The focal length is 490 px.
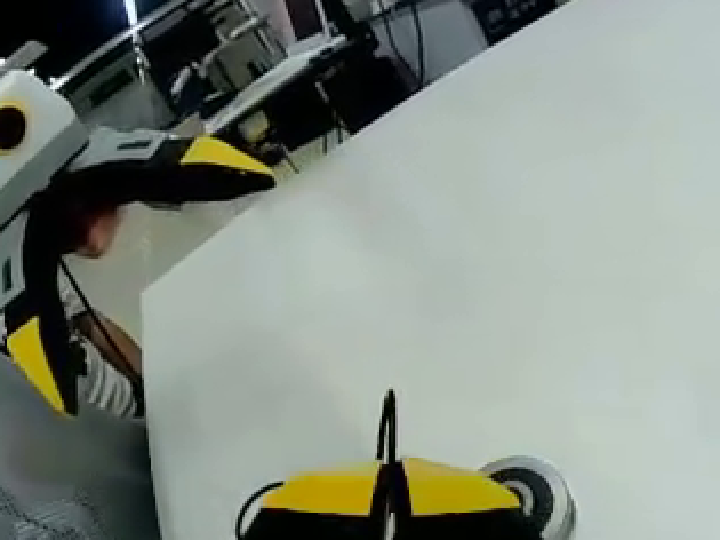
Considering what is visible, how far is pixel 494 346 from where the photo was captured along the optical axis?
0.749ft

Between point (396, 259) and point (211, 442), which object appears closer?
point (211, 442)

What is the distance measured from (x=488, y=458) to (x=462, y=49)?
7.012 ft

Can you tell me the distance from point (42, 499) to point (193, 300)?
268mm

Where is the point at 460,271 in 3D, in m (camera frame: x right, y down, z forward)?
(0.061, 0.001, 0.290)

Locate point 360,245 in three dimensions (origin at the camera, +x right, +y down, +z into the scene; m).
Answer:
(0.000, -0.019, 0.380)

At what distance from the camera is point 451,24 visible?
1.93 m

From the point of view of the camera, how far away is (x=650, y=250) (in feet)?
0.71

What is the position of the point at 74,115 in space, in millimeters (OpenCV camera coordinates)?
(-159, -81, 223)

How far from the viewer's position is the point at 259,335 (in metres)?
0.35

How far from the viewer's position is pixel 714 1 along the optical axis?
0.42 m

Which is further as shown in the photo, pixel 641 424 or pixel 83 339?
pixel 83 339

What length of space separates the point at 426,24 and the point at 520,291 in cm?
213.4

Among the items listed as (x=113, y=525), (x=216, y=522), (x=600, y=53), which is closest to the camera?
(x=216, y=522)

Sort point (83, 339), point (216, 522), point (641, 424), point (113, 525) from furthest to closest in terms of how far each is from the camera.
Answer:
point (83, 339) → point (113, 525) → point (216, 522) → point (641, 424)

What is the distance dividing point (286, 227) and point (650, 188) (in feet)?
1.14

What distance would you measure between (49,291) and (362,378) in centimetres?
17.0

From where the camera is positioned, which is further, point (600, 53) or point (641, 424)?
point (600, 53)

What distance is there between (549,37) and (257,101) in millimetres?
440

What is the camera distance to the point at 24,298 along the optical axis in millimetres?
184

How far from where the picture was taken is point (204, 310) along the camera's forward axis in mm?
435

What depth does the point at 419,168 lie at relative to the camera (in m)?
0.44

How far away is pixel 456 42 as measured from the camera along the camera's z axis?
1982 millimetres
